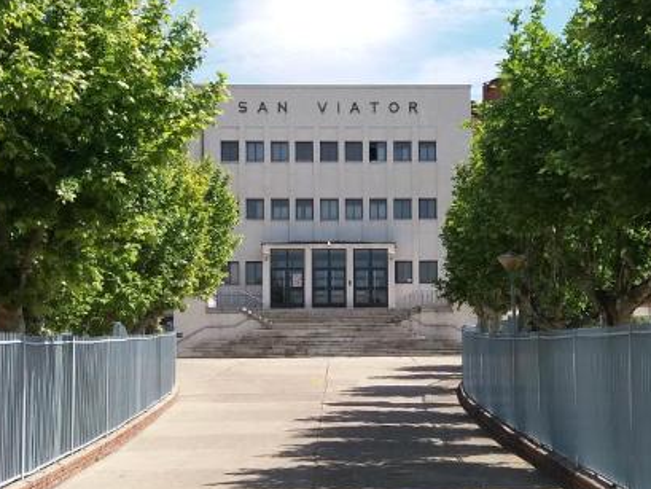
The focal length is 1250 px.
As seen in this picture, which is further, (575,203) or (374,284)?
(374,284)

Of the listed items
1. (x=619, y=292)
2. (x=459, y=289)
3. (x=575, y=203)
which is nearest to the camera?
(x=575, y=203)

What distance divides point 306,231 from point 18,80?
6184 centimetres

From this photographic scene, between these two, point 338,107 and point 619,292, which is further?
point 338,107

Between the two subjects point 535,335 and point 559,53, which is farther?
point 559,53

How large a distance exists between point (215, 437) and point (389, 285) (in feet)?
166

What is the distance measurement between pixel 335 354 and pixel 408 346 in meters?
4.91

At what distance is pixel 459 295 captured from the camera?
46898mm

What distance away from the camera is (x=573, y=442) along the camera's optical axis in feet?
50.0

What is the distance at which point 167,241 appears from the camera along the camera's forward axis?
1479 inches

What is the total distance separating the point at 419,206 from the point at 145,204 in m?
55.1

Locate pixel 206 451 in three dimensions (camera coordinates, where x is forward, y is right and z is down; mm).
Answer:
(19946, -1913, 3322)

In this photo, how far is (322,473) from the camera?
16.4m

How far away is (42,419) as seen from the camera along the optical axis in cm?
1600

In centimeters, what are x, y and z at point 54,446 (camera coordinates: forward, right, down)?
(1675, -363, 272)

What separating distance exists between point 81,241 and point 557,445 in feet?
23.7

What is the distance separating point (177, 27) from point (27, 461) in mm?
7489

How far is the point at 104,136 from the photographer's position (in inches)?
654

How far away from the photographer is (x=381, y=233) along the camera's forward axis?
73608 mm

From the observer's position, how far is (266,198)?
7396 centimetres

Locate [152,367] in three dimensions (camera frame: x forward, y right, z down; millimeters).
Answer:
(27979, -3882, 2753)

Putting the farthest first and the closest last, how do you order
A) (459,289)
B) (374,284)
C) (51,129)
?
1. (374,284)
2. (459,289)
3. (51,129)

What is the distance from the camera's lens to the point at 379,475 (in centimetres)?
1621
